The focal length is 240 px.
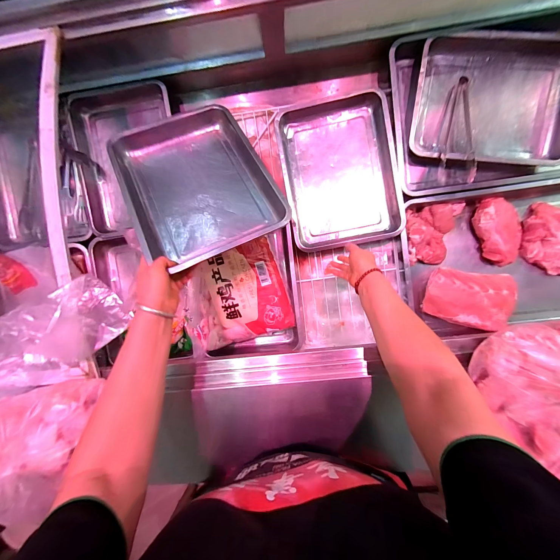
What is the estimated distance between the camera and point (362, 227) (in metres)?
0.680

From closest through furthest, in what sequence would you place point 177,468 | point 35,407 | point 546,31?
point 35,407 → point 177,468 → point 546,31

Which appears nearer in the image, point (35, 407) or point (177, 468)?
point (35, 407)

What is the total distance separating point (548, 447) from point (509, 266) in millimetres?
499

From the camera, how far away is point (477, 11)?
1.827ft

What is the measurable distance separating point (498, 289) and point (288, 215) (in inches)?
22.86

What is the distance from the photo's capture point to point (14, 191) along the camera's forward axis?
2.374ft

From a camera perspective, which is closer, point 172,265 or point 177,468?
point 172,265

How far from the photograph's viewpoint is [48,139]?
17.60 inches

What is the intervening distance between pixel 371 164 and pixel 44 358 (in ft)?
2.850

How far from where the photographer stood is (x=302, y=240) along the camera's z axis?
66.9cm

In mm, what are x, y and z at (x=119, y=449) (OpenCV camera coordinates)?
(-200, 212, 300)

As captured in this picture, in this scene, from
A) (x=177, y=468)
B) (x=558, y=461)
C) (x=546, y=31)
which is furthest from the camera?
(x=546, y=31)

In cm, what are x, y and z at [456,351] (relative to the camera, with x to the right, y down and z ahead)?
(32.5, 13.2, 44.4)

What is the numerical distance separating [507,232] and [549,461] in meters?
0.506

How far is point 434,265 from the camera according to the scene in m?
0.663

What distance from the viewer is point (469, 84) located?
0.625 meters

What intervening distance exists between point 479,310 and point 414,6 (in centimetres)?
73.1

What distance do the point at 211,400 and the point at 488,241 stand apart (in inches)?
30.13

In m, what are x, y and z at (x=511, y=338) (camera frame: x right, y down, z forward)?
(0.356, 0.089, 0.370)

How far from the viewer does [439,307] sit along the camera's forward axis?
25.28 inches

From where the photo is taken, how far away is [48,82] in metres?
0.458

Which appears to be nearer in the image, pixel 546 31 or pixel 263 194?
pixel 263 194
